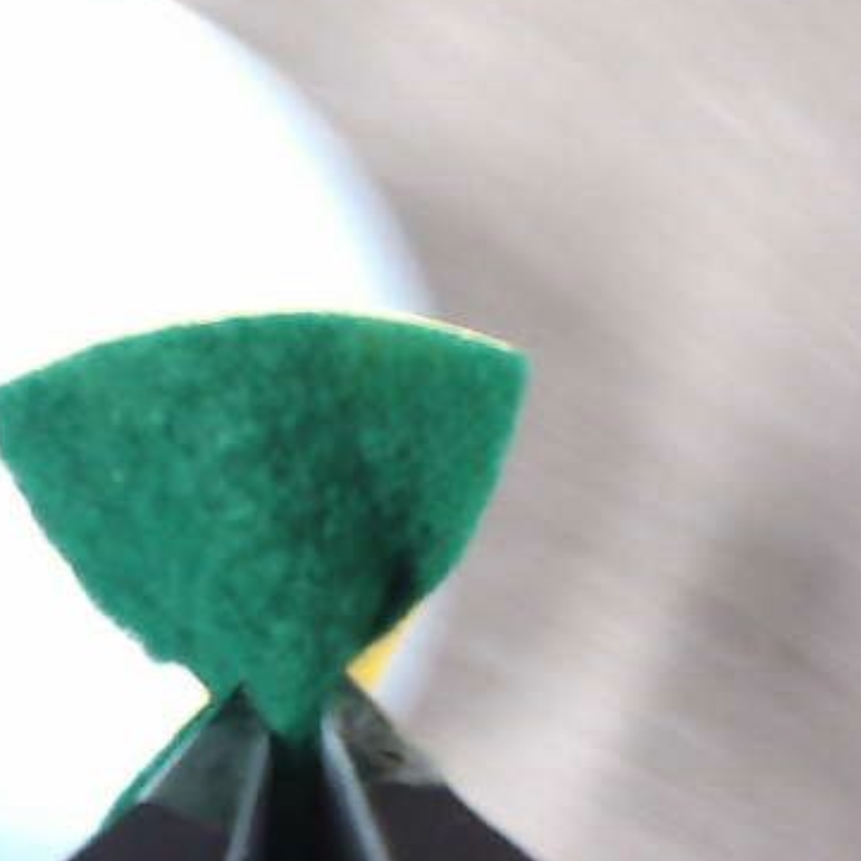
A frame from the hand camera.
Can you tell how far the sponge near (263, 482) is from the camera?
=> Close to 125 millimetres.
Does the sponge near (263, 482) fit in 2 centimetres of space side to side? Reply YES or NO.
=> NO
